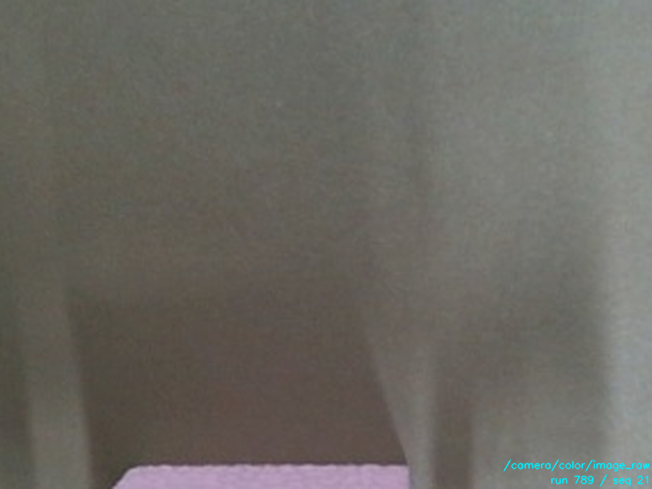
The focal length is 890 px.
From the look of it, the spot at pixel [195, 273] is 18.2 cm from the camera.
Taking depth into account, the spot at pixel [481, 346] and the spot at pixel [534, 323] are 1.1 cm apart.
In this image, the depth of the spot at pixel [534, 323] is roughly 17.5 cm.
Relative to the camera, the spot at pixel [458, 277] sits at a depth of 17.6 cm.
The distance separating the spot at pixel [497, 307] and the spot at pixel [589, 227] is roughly 2.3 cm.
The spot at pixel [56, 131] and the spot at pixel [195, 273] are 4.0 cm apart.
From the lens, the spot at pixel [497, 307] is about 17.6 cm away.
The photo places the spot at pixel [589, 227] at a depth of 17.3 cm.
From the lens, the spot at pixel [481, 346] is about 17.7 cm away.
